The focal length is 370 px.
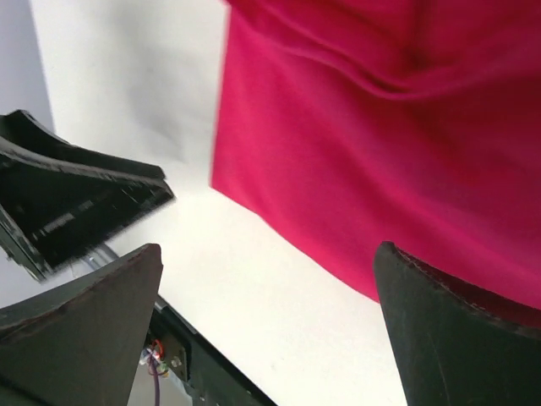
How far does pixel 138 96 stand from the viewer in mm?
343

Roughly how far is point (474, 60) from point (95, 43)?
1.175 feet

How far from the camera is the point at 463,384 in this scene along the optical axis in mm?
81

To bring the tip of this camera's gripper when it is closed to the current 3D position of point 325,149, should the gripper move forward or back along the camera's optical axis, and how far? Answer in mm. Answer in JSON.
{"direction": "forward", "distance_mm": 49}

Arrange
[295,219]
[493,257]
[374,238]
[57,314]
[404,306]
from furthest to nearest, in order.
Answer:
[295,219] > [374,238] > [493,257] > [404,306] > [57,314]

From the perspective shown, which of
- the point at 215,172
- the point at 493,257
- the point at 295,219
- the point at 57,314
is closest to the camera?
the point at 57,314

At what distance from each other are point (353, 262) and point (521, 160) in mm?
95

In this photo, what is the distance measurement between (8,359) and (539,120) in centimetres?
17.4

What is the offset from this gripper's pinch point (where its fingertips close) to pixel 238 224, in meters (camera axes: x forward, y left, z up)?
(0.148, 0.024, 0.000)

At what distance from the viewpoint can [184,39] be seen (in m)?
0.273

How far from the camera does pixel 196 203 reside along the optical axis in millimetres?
331

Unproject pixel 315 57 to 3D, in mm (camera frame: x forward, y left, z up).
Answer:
(186, -23, 74)

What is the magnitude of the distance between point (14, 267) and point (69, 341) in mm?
733

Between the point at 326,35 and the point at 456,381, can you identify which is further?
the point at 326,35

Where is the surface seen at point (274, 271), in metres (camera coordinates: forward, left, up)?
(0.286, -0.003, -0.054)

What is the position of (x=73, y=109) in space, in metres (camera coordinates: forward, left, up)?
(0.460, 0.252, 0.119)

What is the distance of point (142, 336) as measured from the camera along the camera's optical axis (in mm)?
126

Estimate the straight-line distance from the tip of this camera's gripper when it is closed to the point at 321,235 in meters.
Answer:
0.072

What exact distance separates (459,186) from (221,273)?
0.233m

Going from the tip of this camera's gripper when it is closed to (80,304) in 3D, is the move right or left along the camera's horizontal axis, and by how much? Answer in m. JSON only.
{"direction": "left", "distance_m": 0.043}

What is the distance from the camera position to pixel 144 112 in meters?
0.345

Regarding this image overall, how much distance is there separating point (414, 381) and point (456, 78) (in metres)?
0.118

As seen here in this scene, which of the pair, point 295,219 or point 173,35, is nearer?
point 295,219

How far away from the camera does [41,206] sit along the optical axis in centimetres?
20.2

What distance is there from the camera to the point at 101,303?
0.095 meters

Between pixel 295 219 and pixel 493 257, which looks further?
pixel 295 219

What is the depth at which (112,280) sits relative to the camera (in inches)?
4.02
